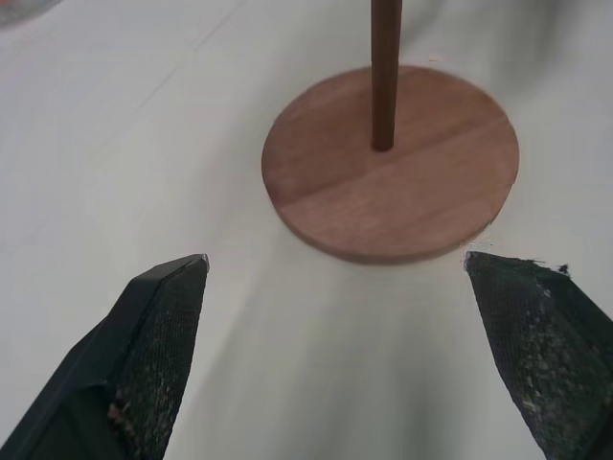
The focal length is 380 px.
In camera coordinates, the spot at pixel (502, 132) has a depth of 19.6cm.
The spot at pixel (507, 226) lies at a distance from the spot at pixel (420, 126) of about 7.0cm.
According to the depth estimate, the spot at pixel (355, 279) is 18.2cm from the camera.
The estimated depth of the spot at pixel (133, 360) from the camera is 6.1cm.
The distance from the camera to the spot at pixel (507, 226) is 17.9cm.
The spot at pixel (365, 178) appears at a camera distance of 19.6cm.
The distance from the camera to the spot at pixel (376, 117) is 18.7cm.
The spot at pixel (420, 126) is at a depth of 20.7cm.
